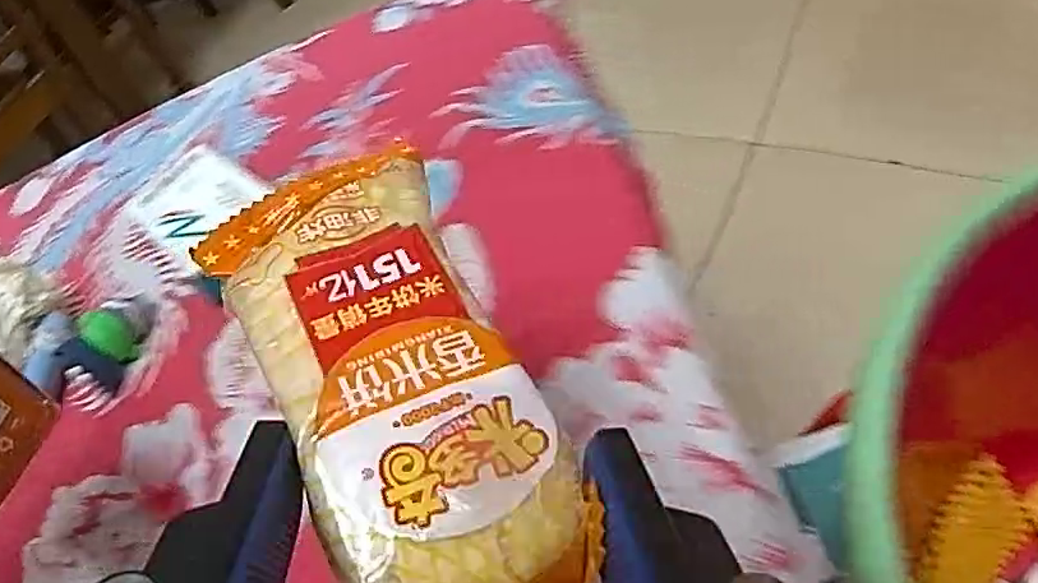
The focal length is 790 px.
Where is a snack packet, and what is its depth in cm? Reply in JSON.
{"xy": [453, 513], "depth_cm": 10.2}
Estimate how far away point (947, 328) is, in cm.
22.4
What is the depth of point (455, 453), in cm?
10.8
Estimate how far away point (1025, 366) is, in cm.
27.3
